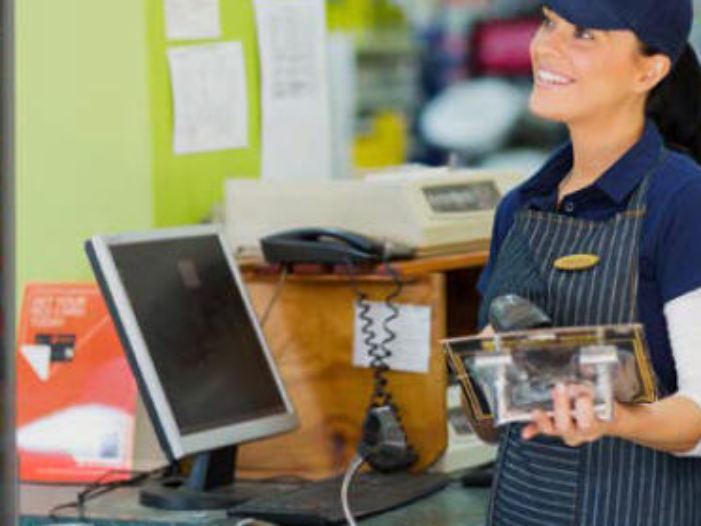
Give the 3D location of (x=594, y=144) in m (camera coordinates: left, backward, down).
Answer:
(-0.33, -2.73, -0.16)

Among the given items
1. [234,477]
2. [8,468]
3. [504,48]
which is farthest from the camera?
[504,48]

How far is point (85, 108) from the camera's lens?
3599 millimetres

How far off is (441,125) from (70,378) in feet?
18.7

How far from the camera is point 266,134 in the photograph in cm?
384

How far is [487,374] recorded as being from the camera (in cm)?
223

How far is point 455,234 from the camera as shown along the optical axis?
354cm

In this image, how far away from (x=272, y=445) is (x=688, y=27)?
114 cm

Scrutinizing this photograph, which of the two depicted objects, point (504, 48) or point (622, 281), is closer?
point (622, 281)

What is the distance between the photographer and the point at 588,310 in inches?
105

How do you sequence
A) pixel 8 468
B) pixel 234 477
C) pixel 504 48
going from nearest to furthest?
pixel 8 468
pixel 234 477
pixel 504 48

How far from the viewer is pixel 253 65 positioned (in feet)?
12.4

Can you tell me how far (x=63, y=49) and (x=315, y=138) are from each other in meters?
0.61

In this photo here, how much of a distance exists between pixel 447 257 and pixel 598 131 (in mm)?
815

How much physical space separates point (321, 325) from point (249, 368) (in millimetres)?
201

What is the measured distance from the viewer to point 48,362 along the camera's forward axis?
347cm

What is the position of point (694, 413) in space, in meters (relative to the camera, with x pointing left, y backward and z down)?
(-0.42, -2.48, 0.19)

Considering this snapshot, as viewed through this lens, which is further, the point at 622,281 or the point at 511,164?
the point at 511,164

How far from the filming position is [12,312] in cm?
257

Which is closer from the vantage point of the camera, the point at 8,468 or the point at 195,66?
the point at 8,468

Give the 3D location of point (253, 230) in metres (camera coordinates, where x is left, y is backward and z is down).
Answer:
(0.17, -3.60, -0.06)

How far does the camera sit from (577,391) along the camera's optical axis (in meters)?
2.23

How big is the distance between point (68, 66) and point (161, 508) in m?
0.84
